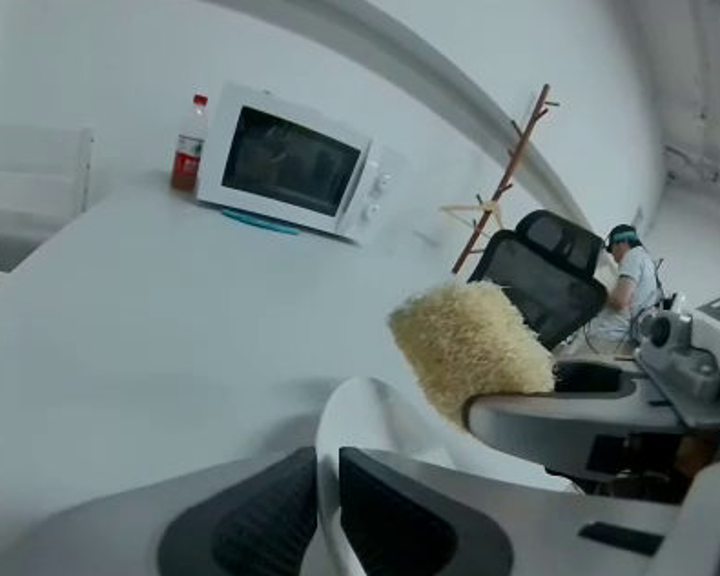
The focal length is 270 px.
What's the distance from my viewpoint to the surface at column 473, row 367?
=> 13.5 cm
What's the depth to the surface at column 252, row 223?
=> 53.3 cm
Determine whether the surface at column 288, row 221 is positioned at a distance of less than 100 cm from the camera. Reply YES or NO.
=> YES
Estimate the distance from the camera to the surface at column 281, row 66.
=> 79.7 cm
